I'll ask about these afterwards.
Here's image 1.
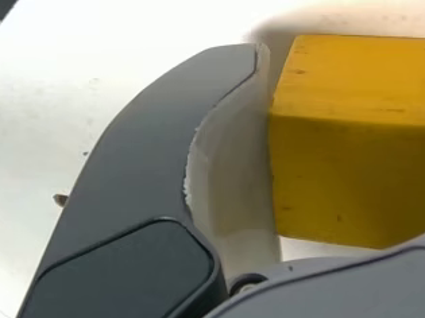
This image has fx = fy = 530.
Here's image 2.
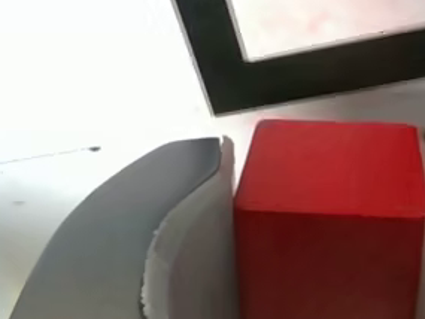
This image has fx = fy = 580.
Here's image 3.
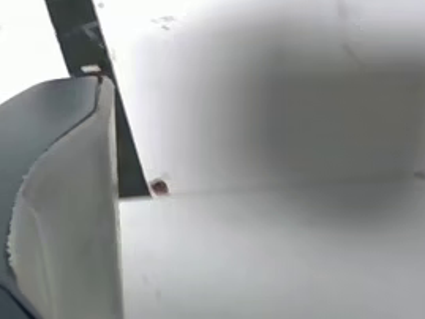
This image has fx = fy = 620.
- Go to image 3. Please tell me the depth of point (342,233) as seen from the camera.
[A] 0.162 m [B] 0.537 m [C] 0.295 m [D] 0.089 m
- [C] 0.295 m
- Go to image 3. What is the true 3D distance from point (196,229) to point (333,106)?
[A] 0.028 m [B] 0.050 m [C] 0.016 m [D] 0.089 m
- [D] 0.089 m
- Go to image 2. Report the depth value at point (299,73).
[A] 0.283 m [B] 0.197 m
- [B] 0.197 m
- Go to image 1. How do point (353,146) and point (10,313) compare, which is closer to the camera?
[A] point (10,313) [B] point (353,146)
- [B] point (353,146)
